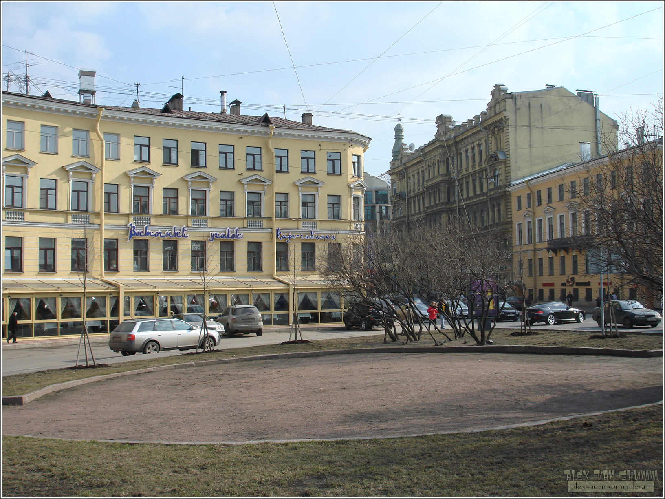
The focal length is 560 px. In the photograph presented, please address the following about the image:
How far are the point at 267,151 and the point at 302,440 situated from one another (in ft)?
113

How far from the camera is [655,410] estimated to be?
8086mm

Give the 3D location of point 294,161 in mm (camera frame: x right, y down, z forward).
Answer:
(-2752, -6411, 41094)

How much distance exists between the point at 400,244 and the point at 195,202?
60.4 ft

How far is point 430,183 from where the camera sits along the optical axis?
74.1 meters

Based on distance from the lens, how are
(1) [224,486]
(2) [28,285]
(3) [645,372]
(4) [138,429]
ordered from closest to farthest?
(1) [224,486], (4) [138,429], (3) [645,372], (2) [28,285]

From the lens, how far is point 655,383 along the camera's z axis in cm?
1101

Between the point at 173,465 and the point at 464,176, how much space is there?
6507 cm

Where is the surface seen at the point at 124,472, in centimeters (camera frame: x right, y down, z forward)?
(-241, 257, 650)

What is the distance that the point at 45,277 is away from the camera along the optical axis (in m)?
33.3

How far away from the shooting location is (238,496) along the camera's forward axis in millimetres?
5723

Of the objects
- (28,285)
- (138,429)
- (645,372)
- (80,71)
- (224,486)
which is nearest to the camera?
(224,486)

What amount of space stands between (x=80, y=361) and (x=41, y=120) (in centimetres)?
1892

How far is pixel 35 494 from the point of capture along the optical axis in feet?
19.4

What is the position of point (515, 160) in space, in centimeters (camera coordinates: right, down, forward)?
(1923, -931, 5909)

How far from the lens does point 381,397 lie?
11.2 m

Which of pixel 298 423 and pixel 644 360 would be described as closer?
pixel 298 423

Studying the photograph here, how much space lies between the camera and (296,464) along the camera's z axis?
6.63 m

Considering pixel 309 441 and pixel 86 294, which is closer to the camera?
pixel 309 441

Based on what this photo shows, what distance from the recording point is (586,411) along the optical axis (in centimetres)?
884

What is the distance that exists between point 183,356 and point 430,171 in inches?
2355

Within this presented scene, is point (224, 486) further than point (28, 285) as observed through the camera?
No

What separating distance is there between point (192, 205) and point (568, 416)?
3351cm
